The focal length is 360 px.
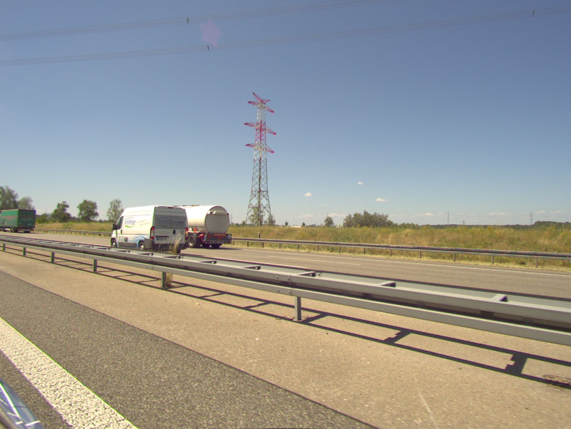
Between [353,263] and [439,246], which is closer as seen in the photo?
[353,263]

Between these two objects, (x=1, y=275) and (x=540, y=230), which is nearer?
(x=1, y=275)

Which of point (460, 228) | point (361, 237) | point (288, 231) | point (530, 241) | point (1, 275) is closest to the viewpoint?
point (1, 275)

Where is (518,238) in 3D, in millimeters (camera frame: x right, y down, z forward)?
(14595, 1469, 22314)

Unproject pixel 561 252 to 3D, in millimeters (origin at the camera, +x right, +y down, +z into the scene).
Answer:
(13522, 1789, 17366)

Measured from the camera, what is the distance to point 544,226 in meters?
22.7

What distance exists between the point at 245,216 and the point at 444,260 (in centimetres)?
1372

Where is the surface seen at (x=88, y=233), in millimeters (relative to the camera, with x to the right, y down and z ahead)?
(-31418, 2896, 56943)

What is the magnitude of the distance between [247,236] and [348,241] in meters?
8.49

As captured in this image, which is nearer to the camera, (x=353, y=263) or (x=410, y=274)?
(x=410, y=274)

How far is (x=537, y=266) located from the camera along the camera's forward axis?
61.5 feet

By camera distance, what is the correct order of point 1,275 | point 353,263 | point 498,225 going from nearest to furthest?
point 1,275, point 353,263, point 498,225

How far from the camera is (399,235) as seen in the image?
27.2 metres

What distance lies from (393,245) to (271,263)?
35.9 ft

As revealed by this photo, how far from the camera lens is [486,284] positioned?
9.94 m

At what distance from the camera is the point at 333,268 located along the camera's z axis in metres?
13.9

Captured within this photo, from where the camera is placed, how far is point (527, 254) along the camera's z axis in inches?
721

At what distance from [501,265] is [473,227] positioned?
8154 mm

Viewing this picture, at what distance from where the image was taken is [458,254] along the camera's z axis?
22.5 metres

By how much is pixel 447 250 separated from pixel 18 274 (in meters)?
20.2

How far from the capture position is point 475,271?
14.2 meters

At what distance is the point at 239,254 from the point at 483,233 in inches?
639

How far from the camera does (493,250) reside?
63.4ft
